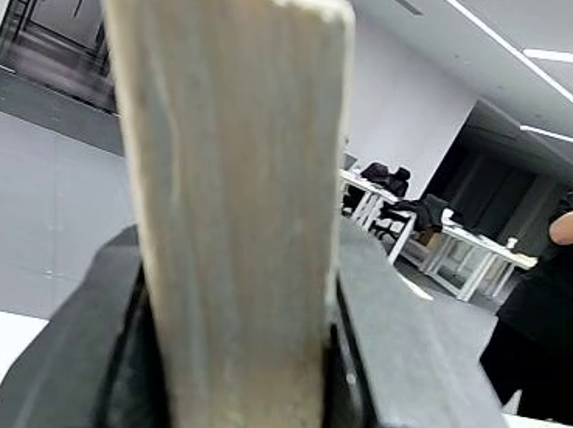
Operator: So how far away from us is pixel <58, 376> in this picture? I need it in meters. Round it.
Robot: 0.06 m
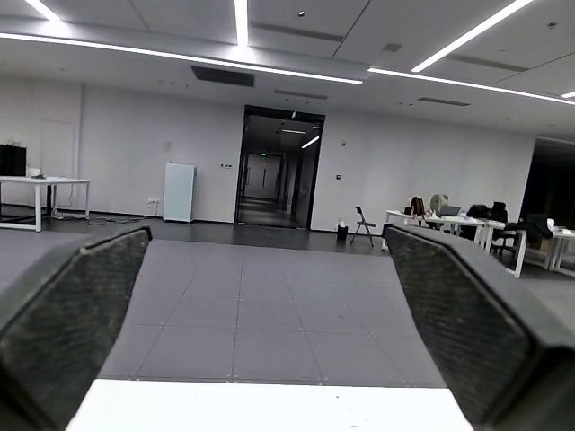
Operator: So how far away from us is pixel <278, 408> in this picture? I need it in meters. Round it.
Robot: 0.39 m
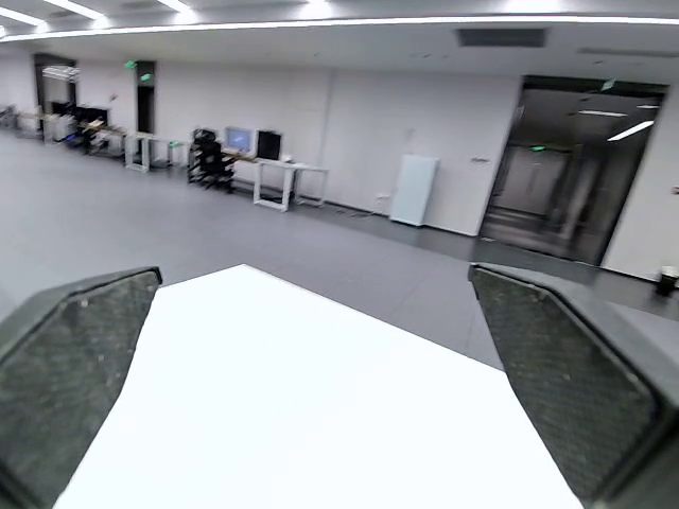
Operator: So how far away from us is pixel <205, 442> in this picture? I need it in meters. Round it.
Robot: 0.26 m
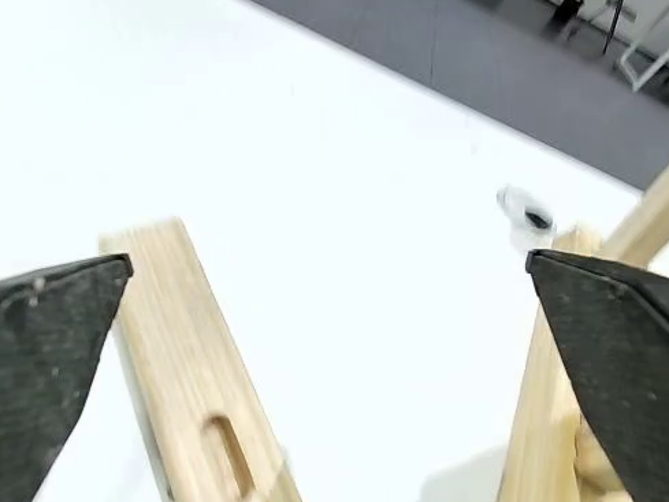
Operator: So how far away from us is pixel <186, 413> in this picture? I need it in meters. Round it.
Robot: 0.16 m
